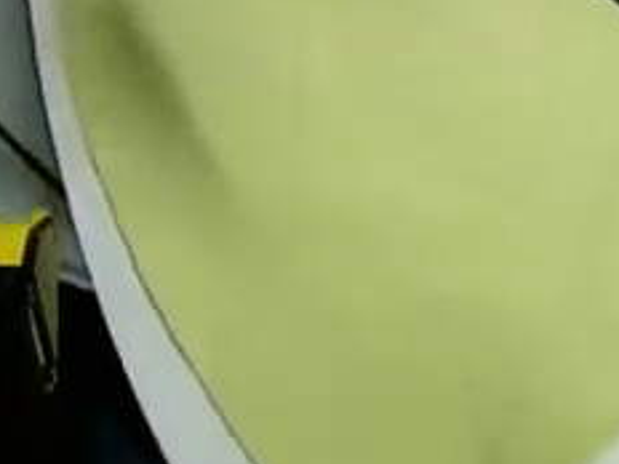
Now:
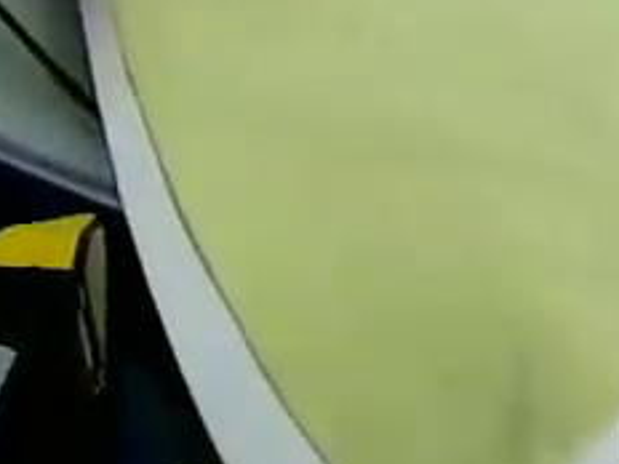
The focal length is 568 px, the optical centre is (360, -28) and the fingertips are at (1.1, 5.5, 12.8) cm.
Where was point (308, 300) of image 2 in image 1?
[275, 371]
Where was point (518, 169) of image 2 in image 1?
[477, 237]
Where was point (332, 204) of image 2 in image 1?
[293, 280]
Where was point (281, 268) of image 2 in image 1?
[247, 341]
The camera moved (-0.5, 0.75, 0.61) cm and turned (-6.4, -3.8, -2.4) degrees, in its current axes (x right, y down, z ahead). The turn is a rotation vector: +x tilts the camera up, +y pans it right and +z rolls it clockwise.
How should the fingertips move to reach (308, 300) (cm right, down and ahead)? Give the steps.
In image 1: (275, 371)
Lens distortion: too large to triangulate
Estimated depth ≈ 15.3 cm
Right of the camera ≈ -1.6 cm
Down from the camera ≈ 10.0 cm
From the fingertips = (right, down, depth) - fingertips = (-1.6, 10.0, 15.3) - (1.1, 5.5, 12.8) = (-2.7, 4.5, 2.5) cm
Between the fingers? no
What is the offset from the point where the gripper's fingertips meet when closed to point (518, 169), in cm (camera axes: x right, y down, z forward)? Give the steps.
In image 1: (477, 237)
Lens distortion: too large to triangulate
Estimated depth ≈ 17.4 cm
Right of the camera ≈ 5.2 cm
Down from the camera ≈ 6.5 cm
From the fingertips = (right, down, depth) - fingertips = (5.2, 6.5, 17.4) - (1.1, 5.5, 12.8) = (4.1, 1.0, 4.6) cm
Between the fingers? no
